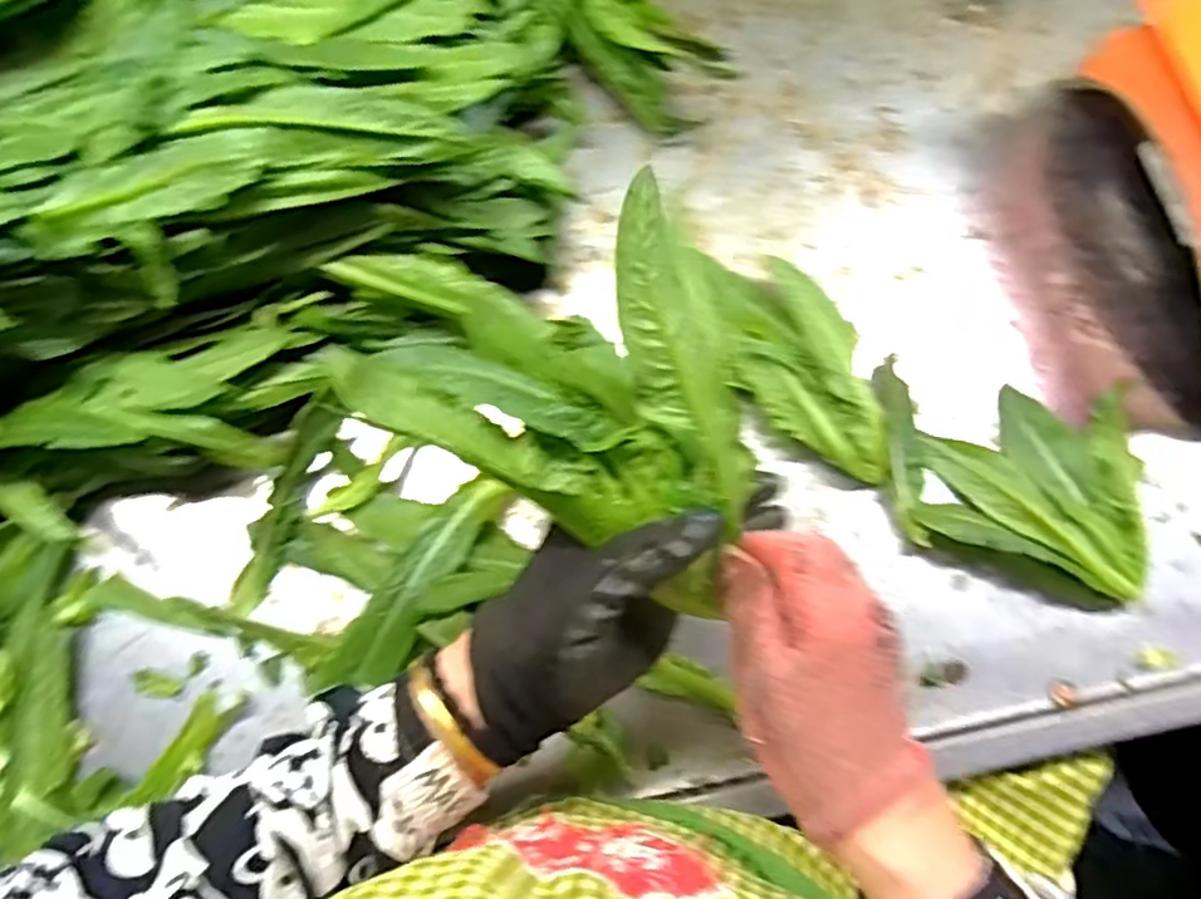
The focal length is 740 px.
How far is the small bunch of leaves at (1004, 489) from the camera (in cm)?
48.8
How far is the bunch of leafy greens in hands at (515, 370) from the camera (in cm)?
32.0
